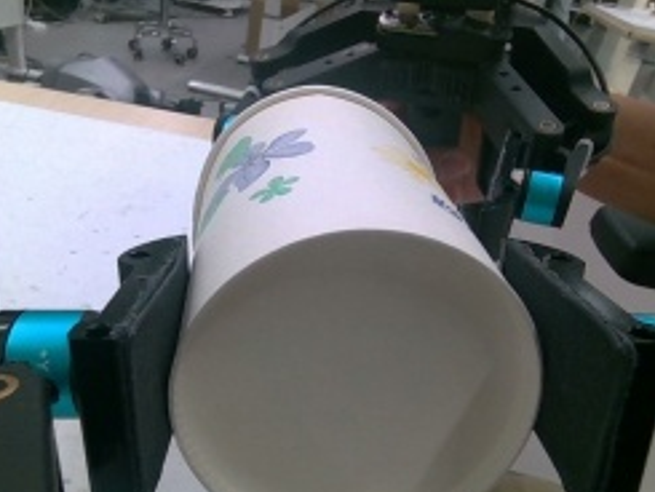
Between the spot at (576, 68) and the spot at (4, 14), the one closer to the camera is the spot at (576, 68).
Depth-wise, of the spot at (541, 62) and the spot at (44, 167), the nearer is the spot at (541, 62).
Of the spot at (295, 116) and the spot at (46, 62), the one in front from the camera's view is the spot at (295, 116).
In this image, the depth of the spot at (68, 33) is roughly 3360 mm.
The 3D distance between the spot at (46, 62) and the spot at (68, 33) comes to 674 mm.
